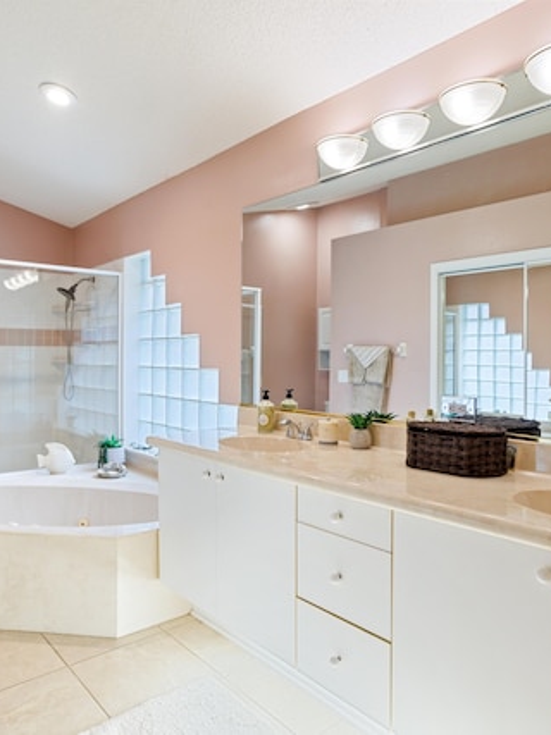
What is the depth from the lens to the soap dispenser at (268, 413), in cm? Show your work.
Edge pixels: (267, 388), (267, 433)
Physical size across the view ≈ 22.1 cm
Size in the image = 433 - 388 = 45 px
Focal length ≈ 510 px
Distance = focal length × physical size / size in the image = 510 × 22.1 / 45 = 250.5 cm
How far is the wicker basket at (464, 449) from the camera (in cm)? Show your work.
Edge pixels: (406, 446), (509, 452)
Physical size across the view ≈ 32.4 cm
Size in the image = √((509 - 406)² + (452 - 446)²) = 103 px
Distance = focal length × physical size / size in the image = 510 × 32.4 / 103 = 160.4 cm
